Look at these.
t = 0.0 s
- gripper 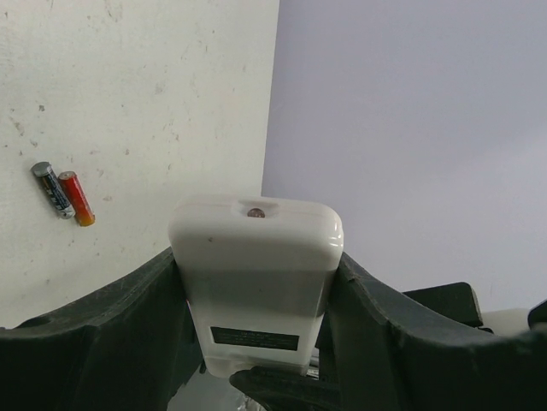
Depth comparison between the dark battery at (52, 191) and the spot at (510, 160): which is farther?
the spot at (510, 160)
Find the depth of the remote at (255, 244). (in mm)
roughly 109 millimetres
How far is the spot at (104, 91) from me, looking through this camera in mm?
roughly 279 millimetres
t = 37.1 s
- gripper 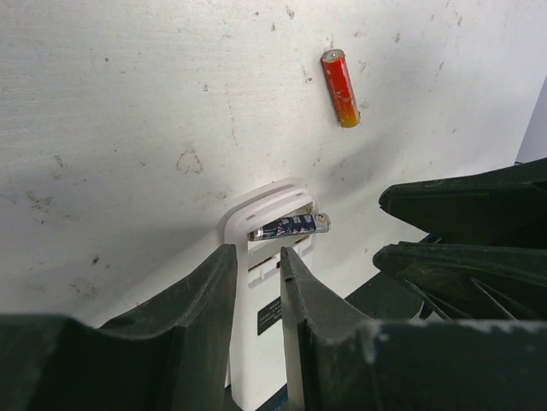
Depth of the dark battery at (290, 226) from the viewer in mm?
roughly 175 millimetres
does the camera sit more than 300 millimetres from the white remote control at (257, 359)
no
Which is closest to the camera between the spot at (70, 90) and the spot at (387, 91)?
the spot at (70, 90)
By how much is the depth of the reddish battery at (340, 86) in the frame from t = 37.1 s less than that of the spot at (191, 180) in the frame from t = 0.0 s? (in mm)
270 millimetres
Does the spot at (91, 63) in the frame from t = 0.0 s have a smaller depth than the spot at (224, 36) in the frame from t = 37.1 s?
no
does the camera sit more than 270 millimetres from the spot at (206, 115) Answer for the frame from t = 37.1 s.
no
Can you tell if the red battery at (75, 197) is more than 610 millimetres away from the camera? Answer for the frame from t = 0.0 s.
no
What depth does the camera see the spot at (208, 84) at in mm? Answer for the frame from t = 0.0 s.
roughly 459 millimetres
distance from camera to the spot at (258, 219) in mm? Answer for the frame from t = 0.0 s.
roughly 109 millimetres
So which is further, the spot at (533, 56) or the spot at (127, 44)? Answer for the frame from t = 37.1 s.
the spot at (533, 56)
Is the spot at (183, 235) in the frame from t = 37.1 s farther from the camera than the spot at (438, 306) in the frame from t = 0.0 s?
no
